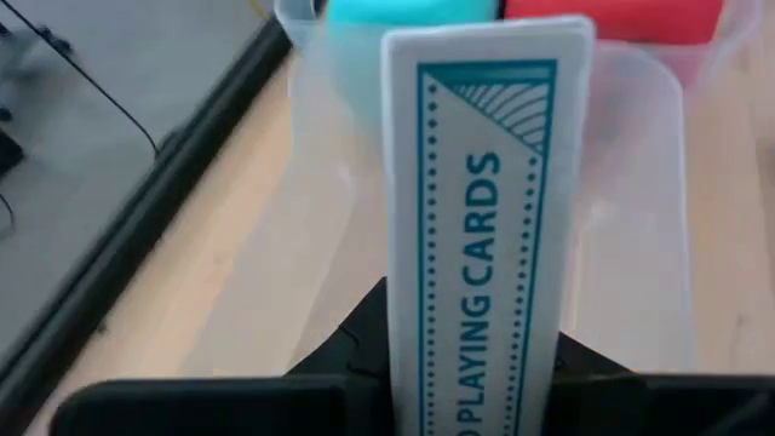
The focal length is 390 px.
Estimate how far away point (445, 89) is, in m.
0.05
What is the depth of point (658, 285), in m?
0.17
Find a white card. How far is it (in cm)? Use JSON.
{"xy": [486, 82], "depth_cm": 5.0}
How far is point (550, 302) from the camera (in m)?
0.06
